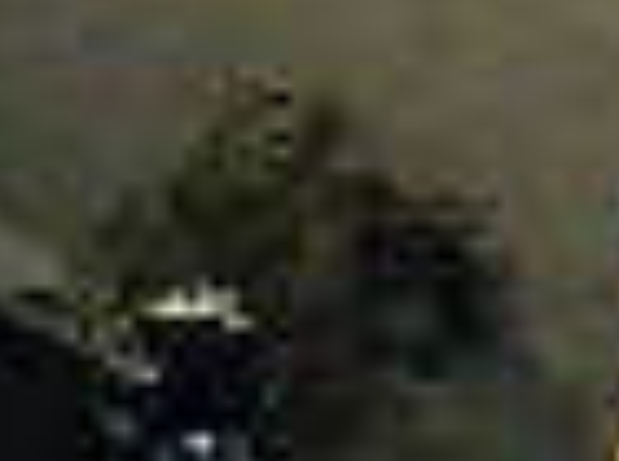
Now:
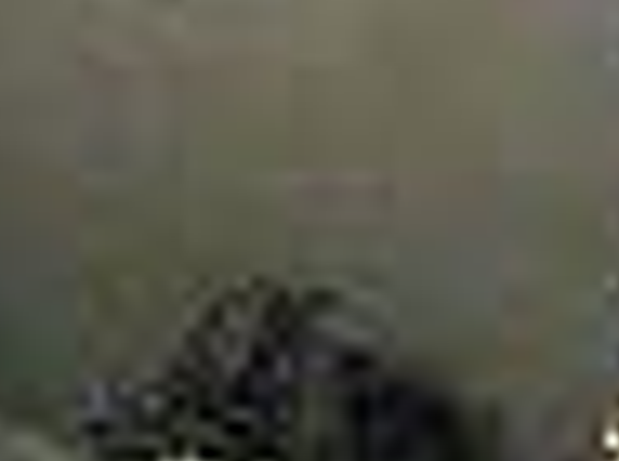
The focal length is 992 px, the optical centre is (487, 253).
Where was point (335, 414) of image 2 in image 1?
[341, 243]
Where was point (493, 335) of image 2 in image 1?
[506, 161]
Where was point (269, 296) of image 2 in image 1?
[270, 100]
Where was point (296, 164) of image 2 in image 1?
out of view
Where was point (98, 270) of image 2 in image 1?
[96, 54]
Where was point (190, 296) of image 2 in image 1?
[196, 95]
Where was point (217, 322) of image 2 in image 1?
[219, 129]
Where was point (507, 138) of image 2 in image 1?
out of view
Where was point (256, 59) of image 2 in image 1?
out of view
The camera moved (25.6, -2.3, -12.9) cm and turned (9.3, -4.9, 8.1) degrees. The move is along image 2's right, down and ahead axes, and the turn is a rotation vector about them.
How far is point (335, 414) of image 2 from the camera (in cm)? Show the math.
In image 1: (341, 243)
Lens distortion: small
Corrected for the turn = (341, 243) rotated by (-9.3, 4.9, -8.1) degrees = (437, 419)
Shift in x = 437 - 335 = 102 px
Pixels from centre = 437 - 487 = -50 px
Depth = (focal length × move right - pixels from centre × move ahead) / shift = (992 × 25.6 - (-50) × (-12.9)) / 102 = (25395.2 - 645) / 102 = 24750.2 / 102 = 242.6 cm
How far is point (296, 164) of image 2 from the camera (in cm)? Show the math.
In image 1: out of view, so can't triangulate
Depth by eye ≈ 230.3 cm
